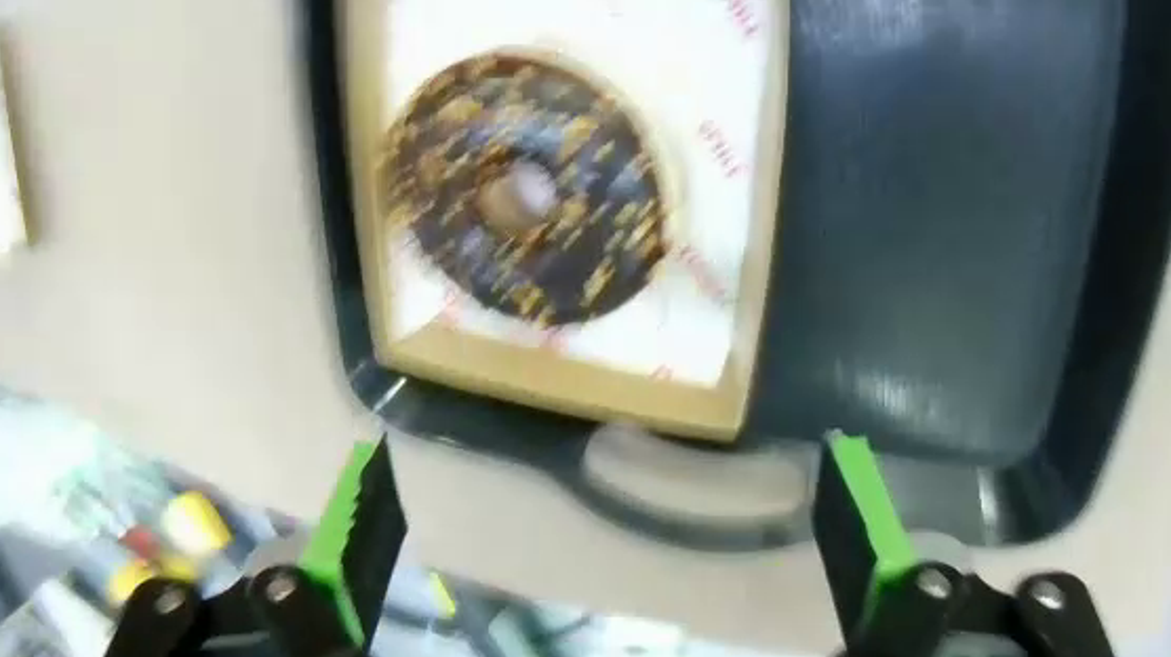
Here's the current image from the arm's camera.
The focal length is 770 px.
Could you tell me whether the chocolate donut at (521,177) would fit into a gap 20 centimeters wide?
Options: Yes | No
Yes
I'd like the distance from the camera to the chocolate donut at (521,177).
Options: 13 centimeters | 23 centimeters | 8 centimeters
23 centimeters
